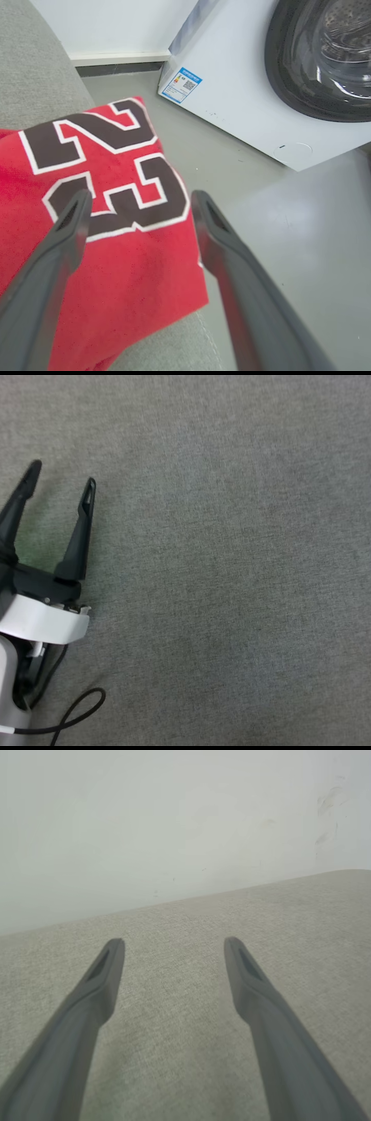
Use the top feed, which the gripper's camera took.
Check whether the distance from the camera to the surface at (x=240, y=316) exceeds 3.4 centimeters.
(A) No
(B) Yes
B
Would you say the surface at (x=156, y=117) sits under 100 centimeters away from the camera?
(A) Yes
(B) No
A
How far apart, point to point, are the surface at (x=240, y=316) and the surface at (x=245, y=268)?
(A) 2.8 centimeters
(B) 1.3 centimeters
B
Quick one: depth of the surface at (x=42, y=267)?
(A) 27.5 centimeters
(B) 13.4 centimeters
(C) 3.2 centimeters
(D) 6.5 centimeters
D
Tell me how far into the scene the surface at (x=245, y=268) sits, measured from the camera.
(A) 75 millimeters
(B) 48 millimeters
A
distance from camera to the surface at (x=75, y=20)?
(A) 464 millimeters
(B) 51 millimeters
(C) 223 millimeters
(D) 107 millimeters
A
